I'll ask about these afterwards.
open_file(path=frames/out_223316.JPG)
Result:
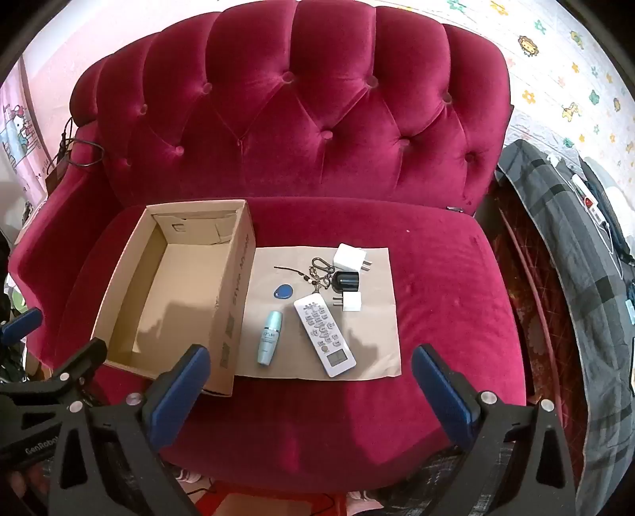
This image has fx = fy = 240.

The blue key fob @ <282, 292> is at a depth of 16.6 in.
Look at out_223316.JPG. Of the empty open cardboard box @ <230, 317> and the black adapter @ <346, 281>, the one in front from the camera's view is the empty open cardboard box.
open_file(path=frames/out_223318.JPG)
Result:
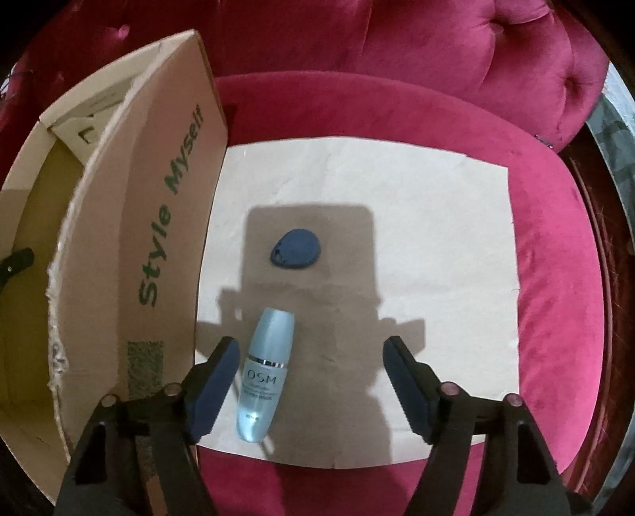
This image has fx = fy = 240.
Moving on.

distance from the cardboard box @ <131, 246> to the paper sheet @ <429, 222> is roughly 7.5 in
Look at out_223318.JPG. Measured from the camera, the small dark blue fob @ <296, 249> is 6.4 in away.
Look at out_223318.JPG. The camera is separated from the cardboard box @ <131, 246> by 3.3 in.
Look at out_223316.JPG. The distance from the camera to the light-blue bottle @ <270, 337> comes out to 14.2 in.
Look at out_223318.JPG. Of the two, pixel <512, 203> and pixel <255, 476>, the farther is pixel <512, 203>.
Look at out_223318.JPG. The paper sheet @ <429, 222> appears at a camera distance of 6.8 in.
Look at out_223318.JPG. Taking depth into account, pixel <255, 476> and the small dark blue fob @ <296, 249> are 6.6 in apart.
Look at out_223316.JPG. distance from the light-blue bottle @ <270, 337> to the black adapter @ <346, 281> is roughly 6.0 in
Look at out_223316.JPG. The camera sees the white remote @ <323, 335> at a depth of 14.4 in.
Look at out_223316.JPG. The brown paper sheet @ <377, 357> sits 14.3 in from the camera.
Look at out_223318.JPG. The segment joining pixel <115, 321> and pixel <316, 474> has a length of 6.2 in.
